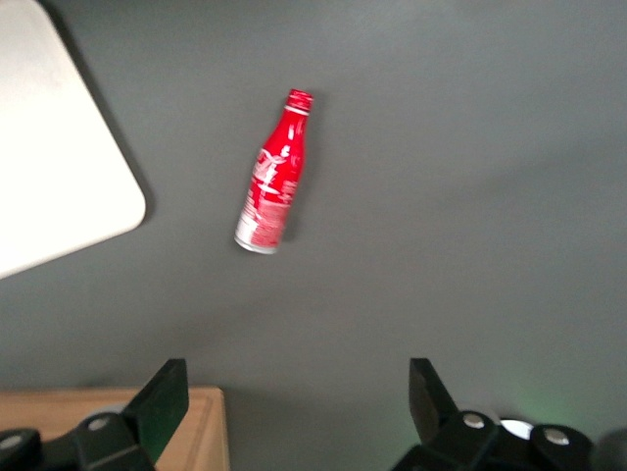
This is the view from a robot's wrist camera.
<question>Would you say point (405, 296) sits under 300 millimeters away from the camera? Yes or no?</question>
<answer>No.</answer>
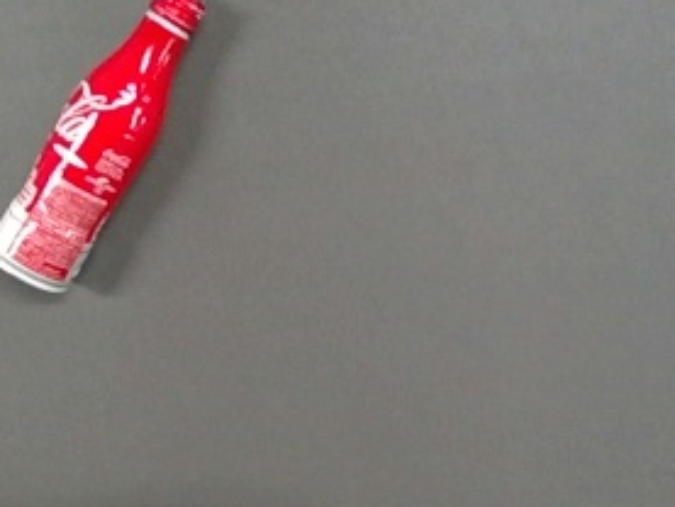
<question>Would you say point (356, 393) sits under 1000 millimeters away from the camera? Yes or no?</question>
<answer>Yes.</answer>
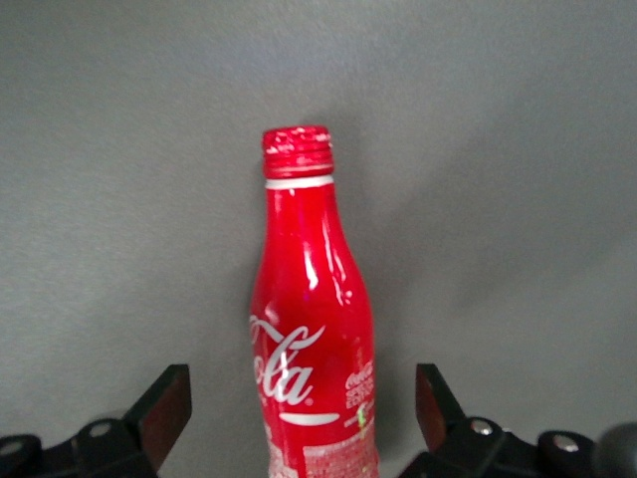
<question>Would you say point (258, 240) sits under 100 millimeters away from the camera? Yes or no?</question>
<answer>No.</answer>
